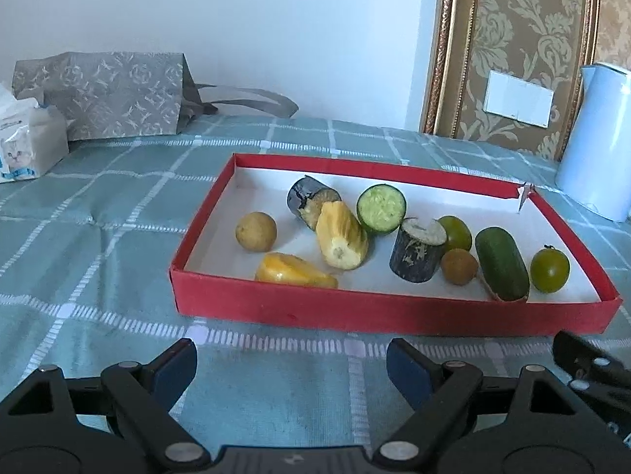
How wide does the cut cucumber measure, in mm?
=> Something like 34 mm.
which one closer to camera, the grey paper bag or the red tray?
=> The red tray is nearer.
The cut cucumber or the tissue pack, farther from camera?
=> It's the tissue pack.
